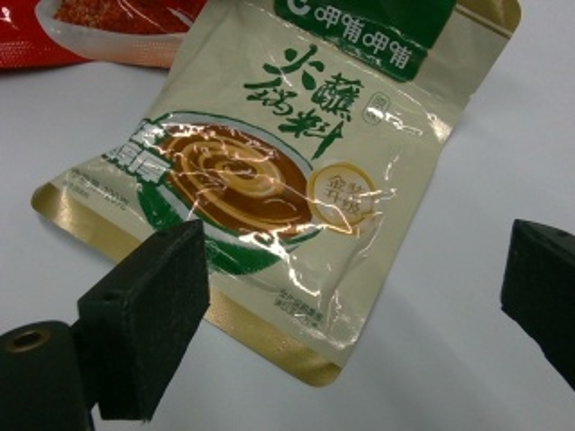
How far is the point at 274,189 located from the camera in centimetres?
14.2

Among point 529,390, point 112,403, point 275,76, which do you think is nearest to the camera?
point 112,403

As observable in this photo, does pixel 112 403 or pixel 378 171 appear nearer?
pixel 112 403

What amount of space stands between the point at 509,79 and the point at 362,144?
0.103 meters

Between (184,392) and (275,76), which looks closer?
(184,392)

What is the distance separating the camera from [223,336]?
0.132 metres

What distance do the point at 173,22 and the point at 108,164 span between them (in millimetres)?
81

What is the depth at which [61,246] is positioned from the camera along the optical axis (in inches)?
5.79

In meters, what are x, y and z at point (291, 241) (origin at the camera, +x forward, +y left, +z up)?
(0.138, -0.002, -0.009)

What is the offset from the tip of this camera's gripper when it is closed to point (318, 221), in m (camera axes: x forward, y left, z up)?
(0.031, 0.007, 0.004)

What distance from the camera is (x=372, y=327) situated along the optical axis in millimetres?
133

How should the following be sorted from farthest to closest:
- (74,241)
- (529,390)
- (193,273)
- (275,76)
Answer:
(275,76), (74,241), (529,390), (193,273)

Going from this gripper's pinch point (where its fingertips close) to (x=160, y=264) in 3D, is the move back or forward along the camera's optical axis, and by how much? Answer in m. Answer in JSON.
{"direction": "back", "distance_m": 0.037}

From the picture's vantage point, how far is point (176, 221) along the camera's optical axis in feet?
0.458

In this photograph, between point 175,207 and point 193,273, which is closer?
point 193,273

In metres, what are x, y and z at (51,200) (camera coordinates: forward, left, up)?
(0.146, 0.084, 0.005)

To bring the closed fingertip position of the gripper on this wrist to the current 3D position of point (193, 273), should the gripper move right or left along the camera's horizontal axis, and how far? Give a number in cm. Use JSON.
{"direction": "left", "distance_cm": 3.9}

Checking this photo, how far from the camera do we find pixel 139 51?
18.7 cm

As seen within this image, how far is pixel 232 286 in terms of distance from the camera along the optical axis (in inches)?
5.35

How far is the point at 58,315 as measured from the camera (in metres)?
0.135

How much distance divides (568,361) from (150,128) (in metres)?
0.140

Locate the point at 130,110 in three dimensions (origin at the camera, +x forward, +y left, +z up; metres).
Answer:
(0.180, 0.069, 0.047)

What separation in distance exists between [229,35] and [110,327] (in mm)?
151

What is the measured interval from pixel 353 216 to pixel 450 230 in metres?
0.042

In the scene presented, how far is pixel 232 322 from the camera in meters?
0.133

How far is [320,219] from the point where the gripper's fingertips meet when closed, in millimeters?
32

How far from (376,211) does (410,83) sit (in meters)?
0.070
